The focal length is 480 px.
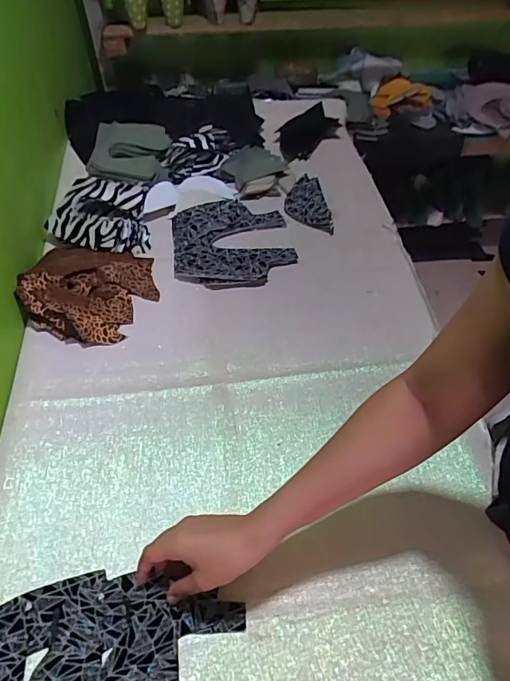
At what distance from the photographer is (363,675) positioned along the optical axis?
1.440 ft

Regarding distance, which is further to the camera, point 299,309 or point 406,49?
point 406,49

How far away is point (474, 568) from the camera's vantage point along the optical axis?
0.497 m

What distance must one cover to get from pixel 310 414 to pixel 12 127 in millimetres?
868

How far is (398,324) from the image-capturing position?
0.703 metres

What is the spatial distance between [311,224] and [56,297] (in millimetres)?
442

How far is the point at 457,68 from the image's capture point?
1542mm

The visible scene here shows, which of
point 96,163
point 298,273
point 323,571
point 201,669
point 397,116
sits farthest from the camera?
point 397,116

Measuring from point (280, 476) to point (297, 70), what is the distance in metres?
1.351

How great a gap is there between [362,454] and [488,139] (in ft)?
4.048

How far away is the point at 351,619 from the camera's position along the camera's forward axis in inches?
18.56

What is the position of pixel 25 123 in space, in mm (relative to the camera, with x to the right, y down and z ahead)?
(-481, -454, 1003)

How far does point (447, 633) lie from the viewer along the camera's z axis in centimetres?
46.2

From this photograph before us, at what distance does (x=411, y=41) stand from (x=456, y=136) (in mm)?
381

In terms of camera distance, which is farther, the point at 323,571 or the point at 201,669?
the point at 323,571

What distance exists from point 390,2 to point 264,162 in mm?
658

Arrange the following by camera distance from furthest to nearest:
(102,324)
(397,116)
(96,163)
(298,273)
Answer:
1. (397,116)
2. (96,163)
3. (298,273)
4. (102,324)

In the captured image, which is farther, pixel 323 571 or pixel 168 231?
pixel 168 231

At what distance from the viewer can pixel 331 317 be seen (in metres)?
0.722

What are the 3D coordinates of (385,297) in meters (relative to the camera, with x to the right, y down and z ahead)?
(0.203, -0.068, 0.743)

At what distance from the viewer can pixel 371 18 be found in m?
1.232

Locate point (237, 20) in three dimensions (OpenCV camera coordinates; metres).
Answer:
(-0.043, -0.768, 1.147)

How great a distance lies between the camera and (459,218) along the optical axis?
168.5 cm
